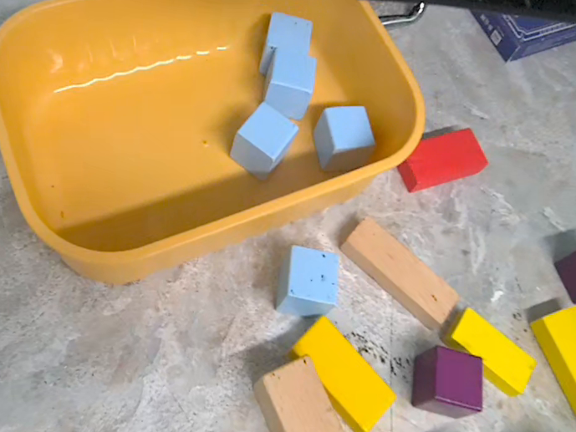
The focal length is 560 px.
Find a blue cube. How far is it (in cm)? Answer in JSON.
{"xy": [263, 139], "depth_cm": 35.6}
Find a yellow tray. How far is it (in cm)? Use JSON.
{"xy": [119, 72], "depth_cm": 39.0}
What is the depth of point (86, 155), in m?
0.365
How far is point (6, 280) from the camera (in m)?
0.328
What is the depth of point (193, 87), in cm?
39.9
